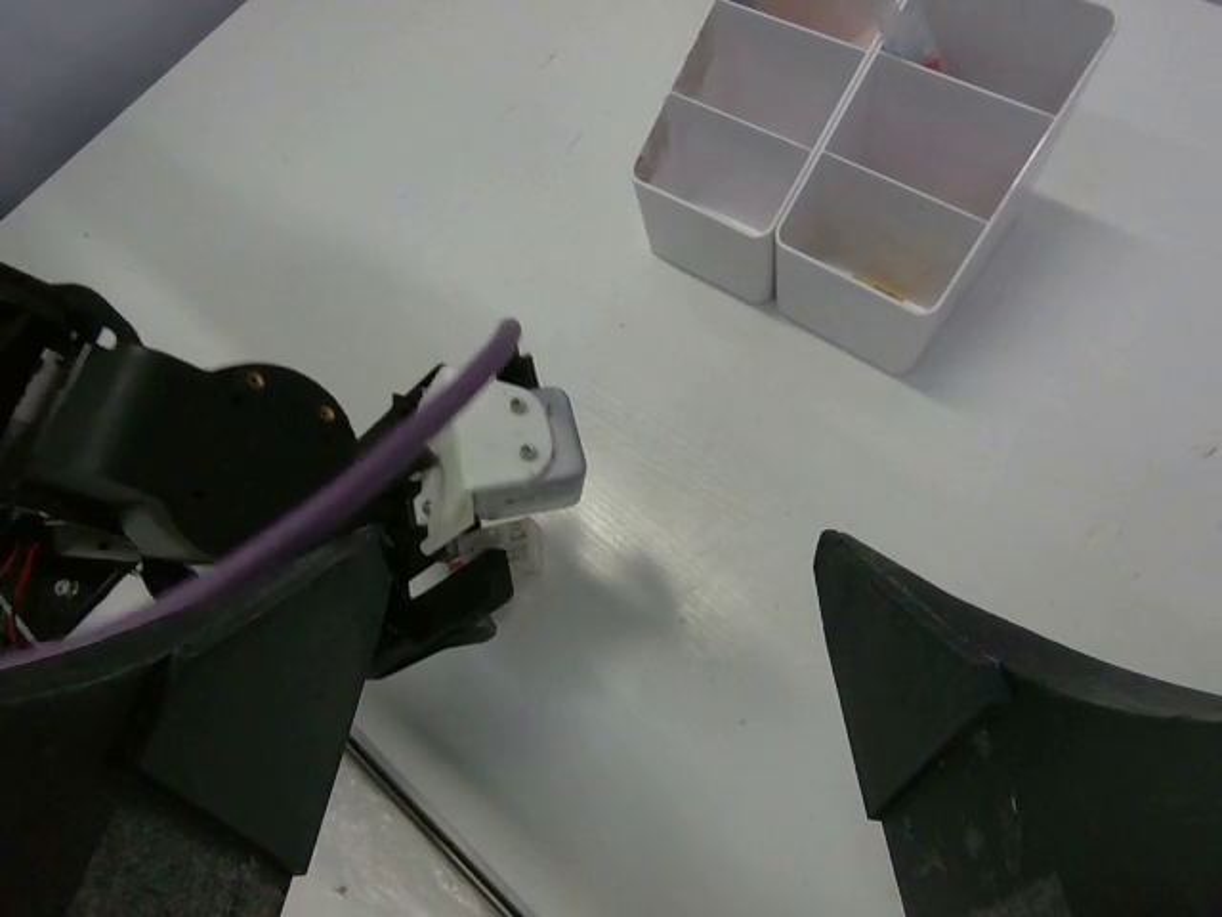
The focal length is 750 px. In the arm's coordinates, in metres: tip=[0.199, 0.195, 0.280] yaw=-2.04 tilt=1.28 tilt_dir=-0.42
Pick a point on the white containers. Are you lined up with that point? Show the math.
White containers: at (841, 316)
Going straight down, the gripper lands at: (709, 688)
Error right in the image ≈ 0.083 m
Error up in the image ≈ 0.194 m
Image right, in the arm's axes = (cos(yaw), sin(yaw)) = (cos(-2.04), sin(-2.04)) = (-0.452, -0.892)
Image up, in the arm's axes = (-sin(yaw), cos(yaw)) = (0.892, -0.452)
Move = error right × image right + error up × image up = 0.083 × (-0.452, -0.892) + 0.194 × (0.892, -0.452) = (0.136, -0.162) m
New position = tip + move = (0.199, 0.195) + (0.136, -0.162) = (0.335, 0.033) m
Distance to move = √(0.136² + (-0.162)²) = 0.212 m
Lined up (within 0.02 m)? 0.212 ≥ 0.02, so no
